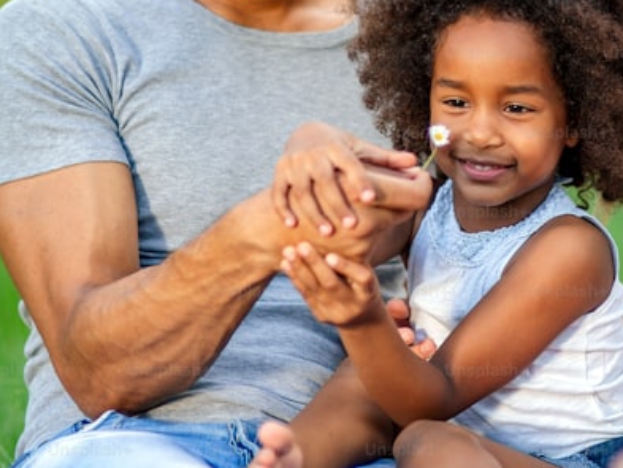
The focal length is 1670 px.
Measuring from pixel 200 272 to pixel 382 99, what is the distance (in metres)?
0.73

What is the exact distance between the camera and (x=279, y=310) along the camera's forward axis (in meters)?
3.28

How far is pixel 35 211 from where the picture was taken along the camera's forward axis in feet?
10.2

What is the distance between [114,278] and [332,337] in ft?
1.60

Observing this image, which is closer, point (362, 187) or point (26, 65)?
point (362, 187)

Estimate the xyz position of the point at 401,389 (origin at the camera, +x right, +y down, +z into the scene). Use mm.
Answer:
(154, 264, 2864)

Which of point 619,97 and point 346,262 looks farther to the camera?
point 619,97

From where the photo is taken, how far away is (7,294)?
6.70 metres

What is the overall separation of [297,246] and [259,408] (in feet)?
1.79

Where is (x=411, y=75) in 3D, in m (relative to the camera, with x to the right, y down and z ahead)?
(0.20, -0.31, 3.29)

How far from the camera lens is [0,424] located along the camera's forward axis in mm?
4469

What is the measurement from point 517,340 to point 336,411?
0.35 m

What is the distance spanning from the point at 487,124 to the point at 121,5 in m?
0.79

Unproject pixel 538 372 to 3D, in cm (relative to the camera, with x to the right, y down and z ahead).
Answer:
(42, 25, 308)

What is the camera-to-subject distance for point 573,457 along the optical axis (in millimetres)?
3033

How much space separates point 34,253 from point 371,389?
685 millimetres

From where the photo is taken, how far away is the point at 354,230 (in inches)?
101

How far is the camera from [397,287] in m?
3.49

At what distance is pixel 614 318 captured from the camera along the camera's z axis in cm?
308

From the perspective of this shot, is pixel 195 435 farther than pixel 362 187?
Yes

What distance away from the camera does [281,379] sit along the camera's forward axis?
3.17m
